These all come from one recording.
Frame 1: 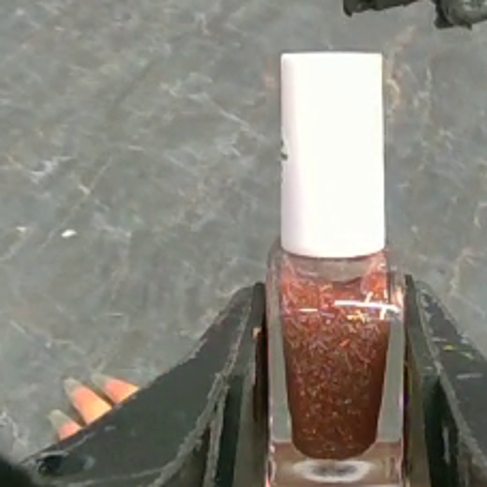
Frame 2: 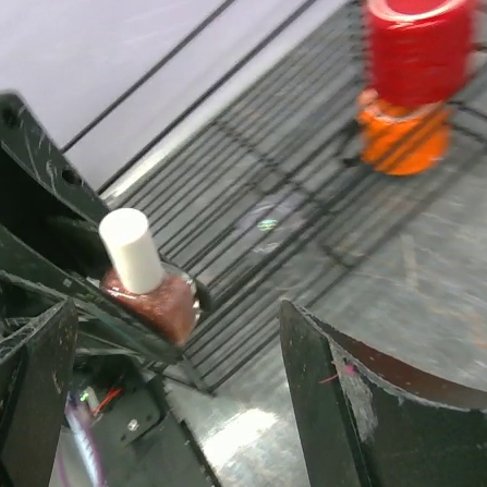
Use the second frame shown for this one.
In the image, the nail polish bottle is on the left.
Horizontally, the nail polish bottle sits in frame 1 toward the right.
